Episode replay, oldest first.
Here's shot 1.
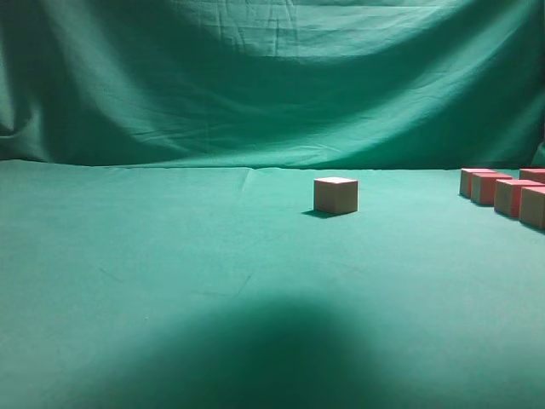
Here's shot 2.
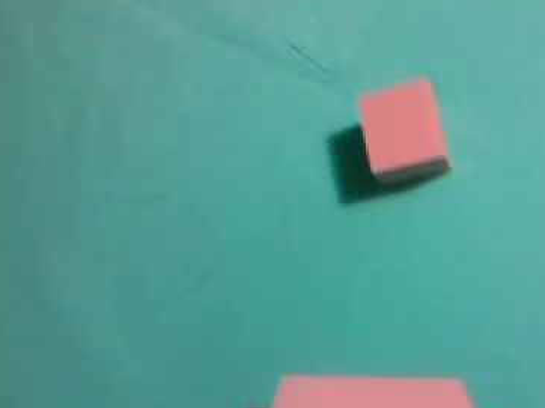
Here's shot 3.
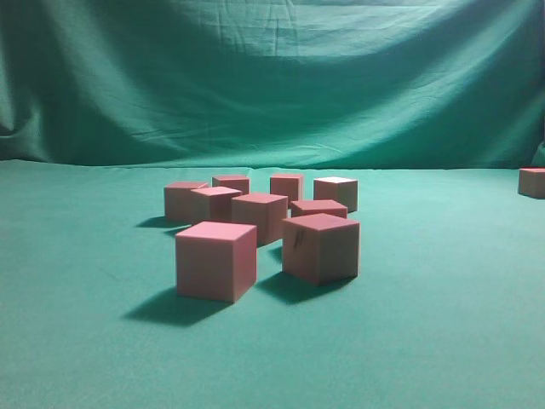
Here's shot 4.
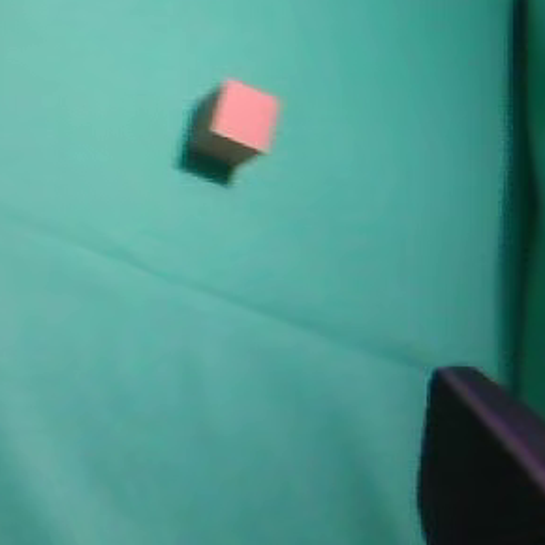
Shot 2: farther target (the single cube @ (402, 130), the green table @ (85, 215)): The green table.
